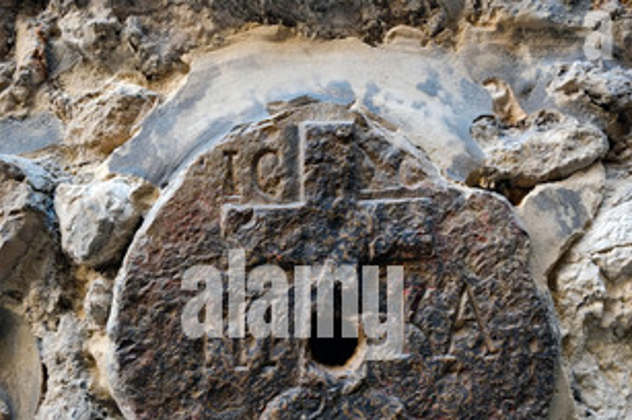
Euclidean distance the rusty brown stone at [295, 379] to the hole in stone at [334, 342]:
6.6cm.
the hole in stone at [334, 342] breadth:
4.8cm.
the rusty brown stone at [295, 379] range from camera:
108.2cm.
the hole in stone at [334, 342] depth estimate:
112.5cm.
longest extent of the hole in stone at [334, 342]:
7.9cm.
